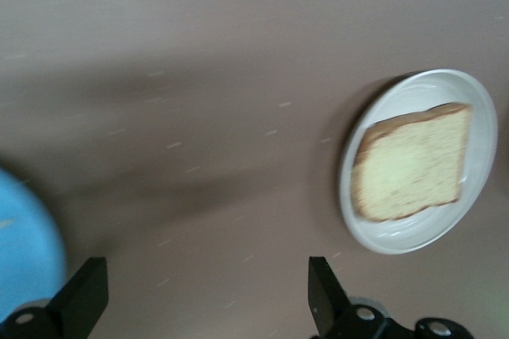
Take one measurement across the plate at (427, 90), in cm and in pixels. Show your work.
True span ≈ 20.6 cm
Edges: (367, 247), (467, 74)
Span in pixels = √((467 − 367)² + (247 − 74)²) = 200 px
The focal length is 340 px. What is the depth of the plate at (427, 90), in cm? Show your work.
Depth = focal length × true span ÷ span in pixels = 340 × 20.6 ÷ 200 = 35.0 cm
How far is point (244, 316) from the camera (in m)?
0.356
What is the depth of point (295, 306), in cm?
37.7
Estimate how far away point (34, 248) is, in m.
0.253
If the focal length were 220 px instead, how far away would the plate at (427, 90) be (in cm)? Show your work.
Depth = focal length × true span ÷ span in pixels = 220 × 20.6 ÷ 200 = 22.7 cm
